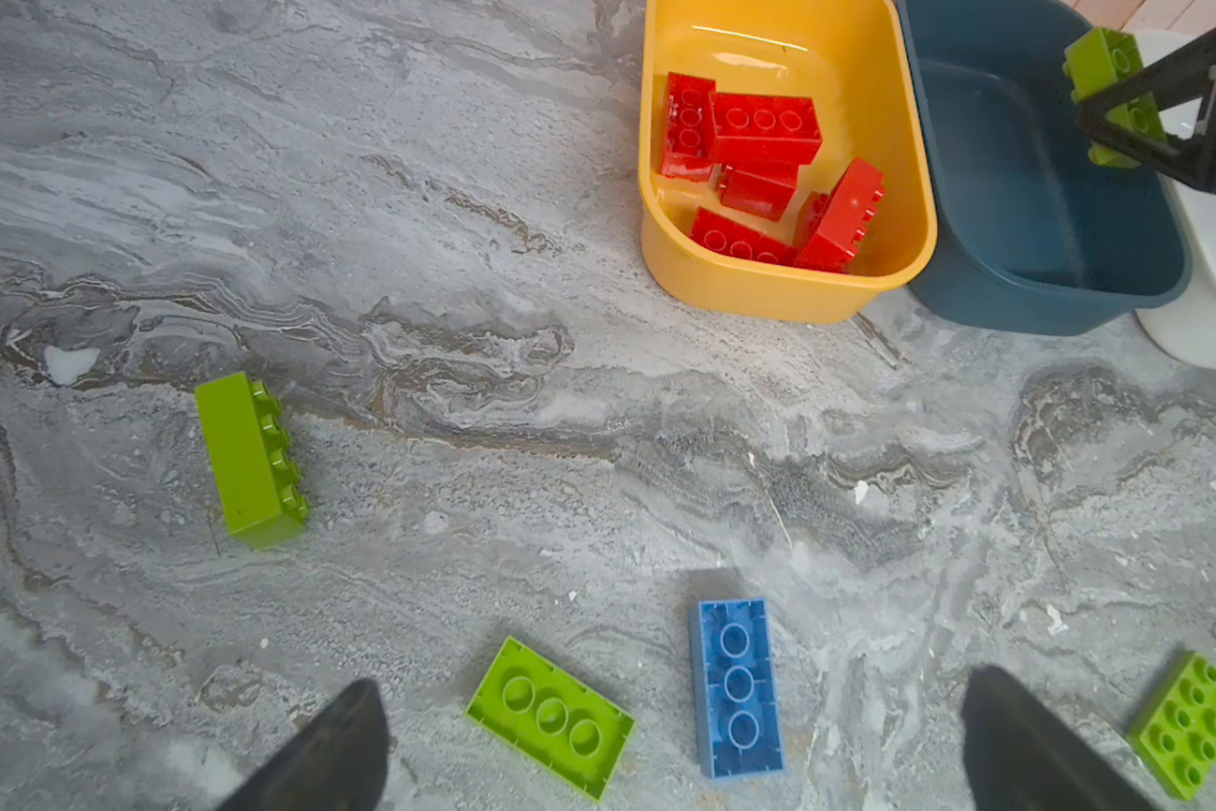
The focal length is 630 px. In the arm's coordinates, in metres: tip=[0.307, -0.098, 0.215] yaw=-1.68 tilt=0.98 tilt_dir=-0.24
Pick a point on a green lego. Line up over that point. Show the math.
Green lego: pixel (549, 712)
Spot straight below the gripper: (586, 704)
Error right in the picture ≈ -0.015 m
Error up in the picture ≈ -0.003 m
Picture right, in the arm's axes = (cos(yaw), sin(yaw)) = (cos(-1.68), sin(-1.68)) = (-0.109, -0.994)
Picture up, in the arm's axes = (-sin(yaw), cos(yaw)) = (0.994, -0.109)
Move = error right * picture right + error up * picture up = -0.015 * (-0.109, -0.994) + (-0.003) * (0.994, -0.109) = (-0.001, 0.015) m
New position = tip + move = (0.307, -0.098) + (-0.001, 0.015) = (0.306, -0.083) m
Length of the move = sqrt((-0.001)^2 + 0.015^2) = 0.015 m
Lined up before moving (within 0.02 m)? 0.015 < 0.02, so yes
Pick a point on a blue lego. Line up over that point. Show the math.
Blue lego: pixel (732, 685)
Spot straight below the gripper: (586, 704)
Error right in the picture ≈ 0.062 m
Error up in the picture ≈ 0.007 m
Picture right, in the arm's axes = (cos(yaw), sin(yaw)) = (cos(-1.68), sin(-1.68)) = (-0.109, -0.994)
Picture up, in the arm's axes = (-sin(yaw), cos(yaw)) = (0.994, -0.109)
Move = error right * picture right + error up * picture up = 0.062 * (-0.109, -0.994) + 0.007 * (0.994, -0.109) = (0.000, -0.062) m
New position = tip + move = (0.307, -0.098) + (0.000, -0.062) = (0.307, -0.160) m
Length of the move = sqrt(0.000^2 + (-0.062)^2) = 0.062 m
Lined up before moving (within 0.02 m)? 0.062 >= 0.02, so no
